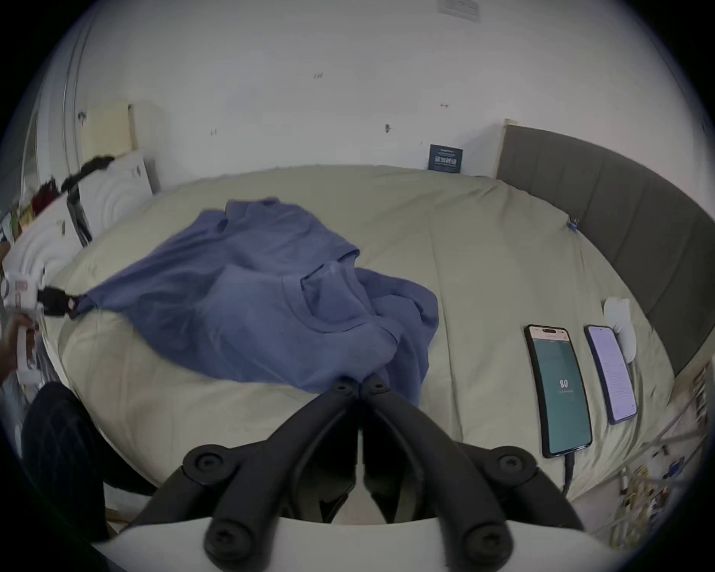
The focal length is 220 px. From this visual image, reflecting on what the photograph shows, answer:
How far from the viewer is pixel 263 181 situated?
72.5 centimetres

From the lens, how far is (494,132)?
79.0 cm

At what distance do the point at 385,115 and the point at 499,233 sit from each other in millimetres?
860

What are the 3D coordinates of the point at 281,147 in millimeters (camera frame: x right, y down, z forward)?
(-404, -734, 955)

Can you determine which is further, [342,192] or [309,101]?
[309,101]

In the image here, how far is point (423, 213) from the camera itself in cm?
44.2

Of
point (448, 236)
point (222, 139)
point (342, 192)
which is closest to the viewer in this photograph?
point (448, 236)

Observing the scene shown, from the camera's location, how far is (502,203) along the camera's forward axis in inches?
20.17

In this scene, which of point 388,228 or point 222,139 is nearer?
point 388,228

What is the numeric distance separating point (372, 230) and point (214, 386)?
1.102ft

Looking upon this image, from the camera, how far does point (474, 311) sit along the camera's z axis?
0.246 m

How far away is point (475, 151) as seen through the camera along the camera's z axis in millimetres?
887

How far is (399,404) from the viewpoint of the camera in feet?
0.257

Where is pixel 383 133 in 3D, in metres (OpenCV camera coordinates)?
(0.124, -0.752, 0.895)

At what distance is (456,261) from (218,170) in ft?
4.603

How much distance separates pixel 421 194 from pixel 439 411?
531 millimetres

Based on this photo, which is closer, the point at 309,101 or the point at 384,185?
the point at 384,185

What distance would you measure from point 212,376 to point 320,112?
115.3cm

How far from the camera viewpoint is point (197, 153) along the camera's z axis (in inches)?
37.14

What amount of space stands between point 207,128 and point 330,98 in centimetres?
75.8

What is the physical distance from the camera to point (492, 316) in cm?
23.9

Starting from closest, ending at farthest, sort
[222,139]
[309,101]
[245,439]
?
[245,439] → [309,101] → [222,139]

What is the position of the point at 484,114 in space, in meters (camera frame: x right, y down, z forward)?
(0.642, -0.868, 0.741)
